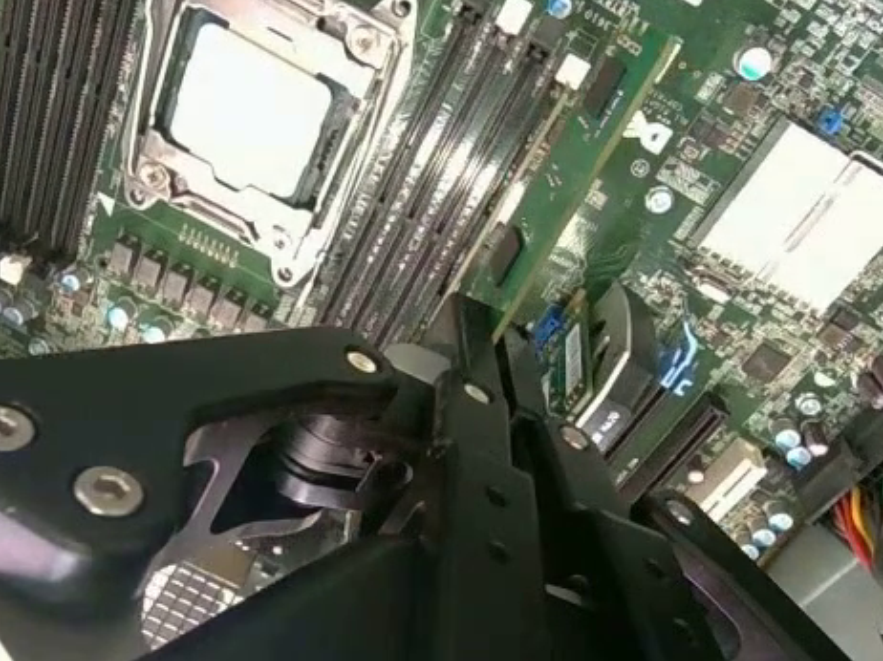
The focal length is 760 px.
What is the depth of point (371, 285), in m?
0.255
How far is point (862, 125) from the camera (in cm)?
20.7
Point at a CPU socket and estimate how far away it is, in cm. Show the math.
Pixel: (268, 79)
Edge pixels: (136, 76), (374, 147)
Apparent span = sqrt((374 - 136)^2 + (147 - 76)^2) = 248 px
True span: about 7.7 cm
Distance = focal length * true span / apparent span = 760 * 7.7 / 248 = 23.6 cm
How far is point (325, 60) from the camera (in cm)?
21.7
